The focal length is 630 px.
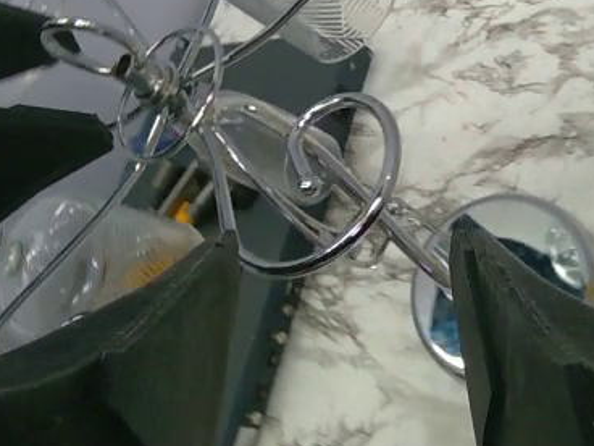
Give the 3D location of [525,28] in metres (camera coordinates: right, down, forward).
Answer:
(0.201, -0.171, 0.527)

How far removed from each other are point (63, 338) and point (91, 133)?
0.131 m

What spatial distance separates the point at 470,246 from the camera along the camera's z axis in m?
0.130

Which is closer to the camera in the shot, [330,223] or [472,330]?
[472,330]

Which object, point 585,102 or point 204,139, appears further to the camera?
point 585,102

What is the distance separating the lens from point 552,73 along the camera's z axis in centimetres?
49.6

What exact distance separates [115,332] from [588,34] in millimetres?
503

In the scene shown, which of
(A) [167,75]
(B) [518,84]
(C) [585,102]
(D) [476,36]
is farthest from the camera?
(D) [476,36]

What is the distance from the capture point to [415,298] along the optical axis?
50.2 cm

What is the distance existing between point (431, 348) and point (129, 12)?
605mm

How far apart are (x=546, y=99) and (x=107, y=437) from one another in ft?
1.600

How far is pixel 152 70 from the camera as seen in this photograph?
0.746 ft

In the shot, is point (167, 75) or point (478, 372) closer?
point (478, 372)

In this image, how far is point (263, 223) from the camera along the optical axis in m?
0.591

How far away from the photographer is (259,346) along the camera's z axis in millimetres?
558

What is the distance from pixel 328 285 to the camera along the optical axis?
0.577 meters

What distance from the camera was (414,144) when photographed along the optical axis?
22.28 inches

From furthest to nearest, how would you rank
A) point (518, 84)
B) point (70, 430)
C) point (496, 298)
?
point (518, 84) → point (496, 298) → point (70, 430)

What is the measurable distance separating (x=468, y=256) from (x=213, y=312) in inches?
2.03

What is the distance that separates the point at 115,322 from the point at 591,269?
399 mm

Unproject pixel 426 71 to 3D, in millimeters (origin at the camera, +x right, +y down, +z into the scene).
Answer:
(124, -144, 584)

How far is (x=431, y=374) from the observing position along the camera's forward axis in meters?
0.486

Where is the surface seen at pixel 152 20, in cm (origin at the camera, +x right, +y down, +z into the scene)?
(-19.4, -27.4, 85.9)
